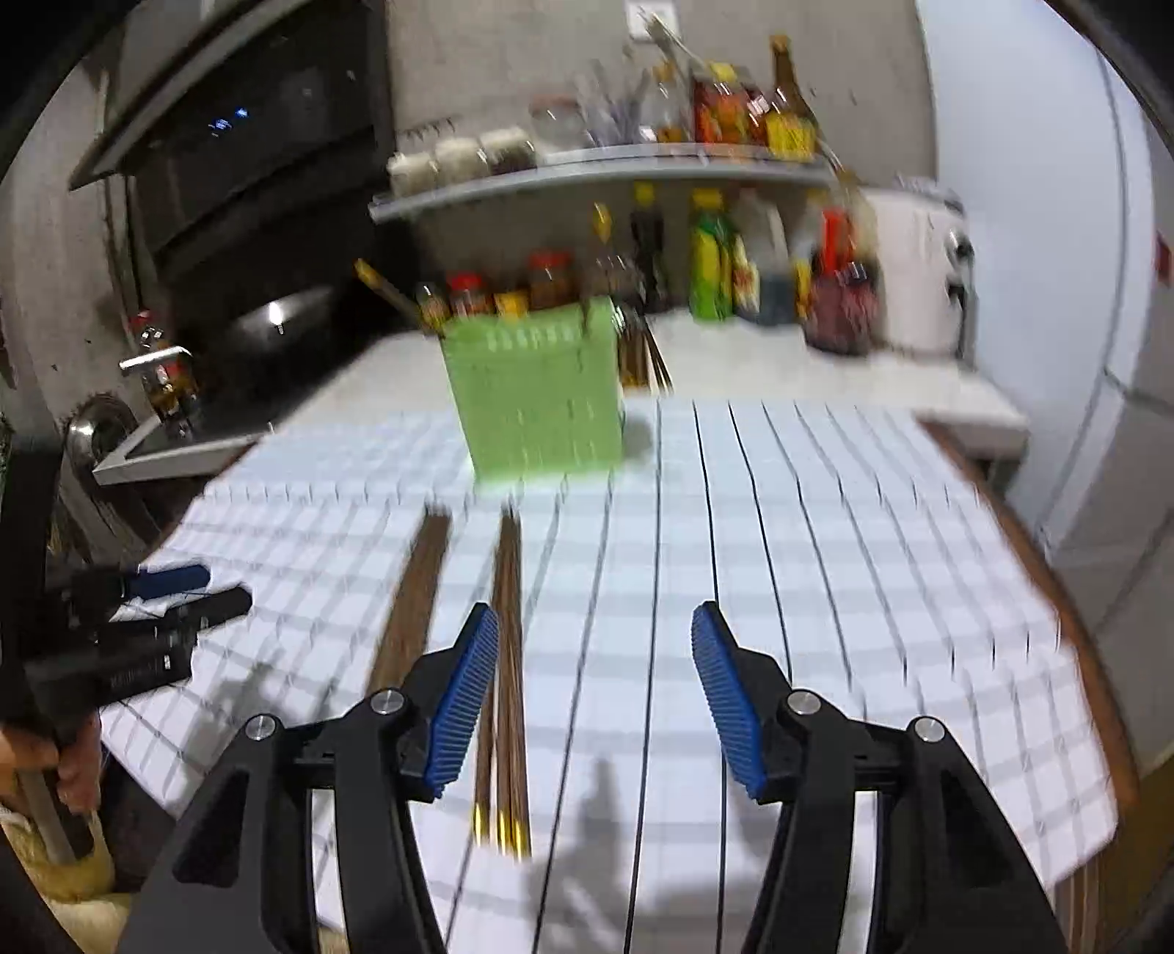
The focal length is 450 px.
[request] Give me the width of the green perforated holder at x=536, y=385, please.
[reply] Best guess: 13.5 cm.
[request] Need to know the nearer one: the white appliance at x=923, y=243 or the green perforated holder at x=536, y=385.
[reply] the green perforated holder
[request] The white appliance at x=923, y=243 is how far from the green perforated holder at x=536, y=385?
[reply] I get 64.4 cm.
